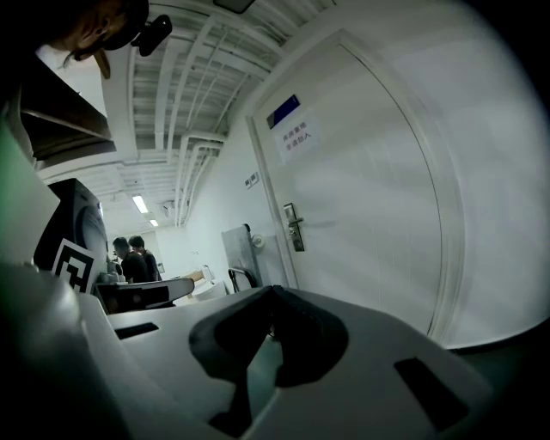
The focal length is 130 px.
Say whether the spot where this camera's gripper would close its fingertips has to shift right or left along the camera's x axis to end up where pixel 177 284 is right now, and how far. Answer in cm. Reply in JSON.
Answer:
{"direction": "left", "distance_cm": 12.5}

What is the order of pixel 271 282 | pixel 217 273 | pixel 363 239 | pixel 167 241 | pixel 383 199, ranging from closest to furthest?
pixel 383 199, pixel 363 239, pixel 271 282, pixel 217 273, pixel 167 241

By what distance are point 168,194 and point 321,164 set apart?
3.44 m

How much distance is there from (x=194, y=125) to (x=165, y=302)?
172.3 cm

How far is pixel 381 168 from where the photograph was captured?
1.471 feet

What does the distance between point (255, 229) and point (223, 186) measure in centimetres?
78.5

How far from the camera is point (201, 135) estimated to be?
3.750ft

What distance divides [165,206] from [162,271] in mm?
3506

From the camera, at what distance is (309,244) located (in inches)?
30.74

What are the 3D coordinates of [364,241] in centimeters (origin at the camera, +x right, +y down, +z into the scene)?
(43.2, 9.9, 54.9)

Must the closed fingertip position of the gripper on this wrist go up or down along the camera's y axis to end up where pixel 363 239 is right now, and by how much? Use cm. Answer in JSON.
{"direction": "down", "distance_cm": 3.8}

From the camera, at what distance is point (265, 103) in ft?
2.65

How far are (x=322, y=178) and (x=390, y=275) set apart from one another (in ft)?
1.96

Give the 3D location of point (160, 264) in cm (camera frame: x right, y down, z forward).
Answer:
(-509.3, 194.7, 449.1)

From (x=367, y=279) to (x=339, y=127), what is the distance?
0.79 m

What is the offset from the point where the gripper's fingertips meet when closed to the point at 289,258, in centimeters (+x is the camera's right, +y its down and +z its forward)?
(11.0, 22.4, 81.9)

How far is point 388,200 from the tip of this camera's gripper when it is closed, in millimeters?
618

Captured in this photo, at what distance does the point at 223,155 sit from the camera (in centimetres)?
144.2

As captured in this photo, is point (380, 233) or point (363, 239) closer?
point (380, 233)

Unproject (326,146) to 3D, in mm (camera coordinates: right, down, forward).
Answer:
(266, -386, 600)

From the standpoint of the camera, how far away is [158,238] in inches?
180.37

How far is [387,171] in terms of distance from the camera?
43.3 cm

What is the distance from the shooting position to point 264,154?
92.1cm

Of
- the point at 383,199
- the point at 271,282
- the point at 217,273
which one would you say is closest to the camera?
the point at 383,199

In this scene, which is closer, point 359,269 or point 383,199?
point 383,199

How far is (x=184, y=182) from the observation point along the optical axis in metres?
2.05

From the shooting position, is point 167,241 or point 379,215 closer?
point 379,215
